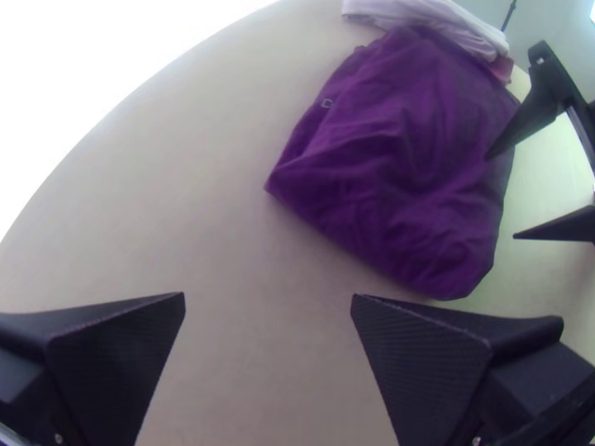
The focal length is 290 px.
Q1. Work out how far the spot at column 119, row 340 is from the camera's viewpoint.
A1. The spot at column 119, row 340 sits about 5.9 centimeters away.

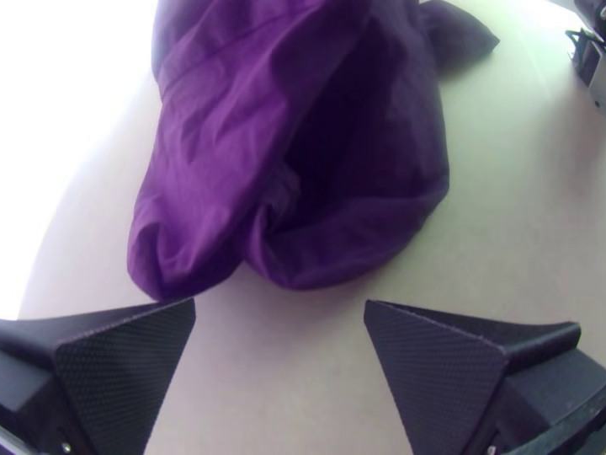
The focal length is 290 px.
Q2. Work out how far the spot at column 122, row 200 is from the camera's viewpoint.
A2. The spot at column 122, row 200 sits about 26.8 centimeters away.

